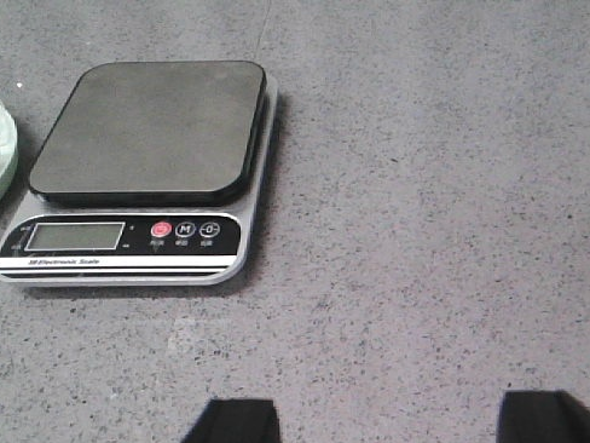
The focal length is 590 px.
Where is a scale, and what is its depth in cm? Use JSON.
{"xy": [145, 176], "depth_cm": 37.0}
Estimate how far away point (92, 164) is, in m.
0.38
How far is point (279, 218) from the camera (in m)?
0.39
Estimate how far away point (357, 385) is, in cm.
31.5
